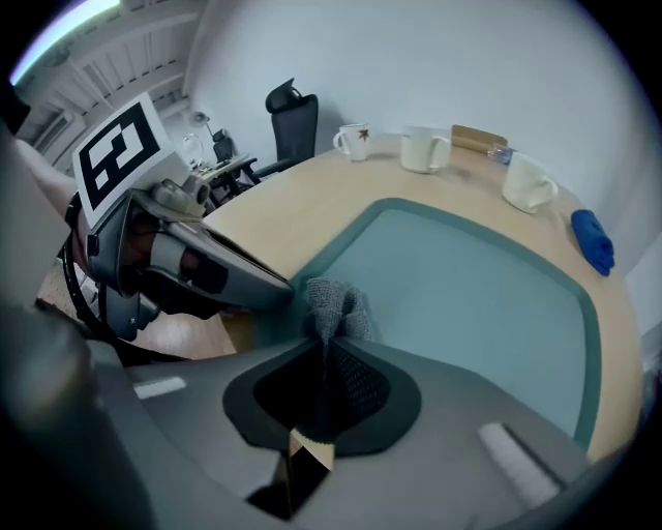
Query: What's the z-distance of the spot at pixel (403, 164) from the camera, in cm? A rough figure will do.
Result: Somewhere near 29 centimetres.
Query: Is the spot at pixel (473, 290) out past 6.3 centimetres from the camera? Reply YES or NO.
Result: YES
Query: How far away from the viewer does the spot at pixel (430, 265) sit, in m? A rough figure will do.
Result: It's 0.14 metres away.
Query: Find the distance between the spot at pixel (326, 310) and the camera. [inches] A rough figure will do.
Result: Approximately 4 inches.
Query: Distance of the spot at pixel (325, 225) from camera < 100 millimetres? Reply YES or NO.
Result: NO
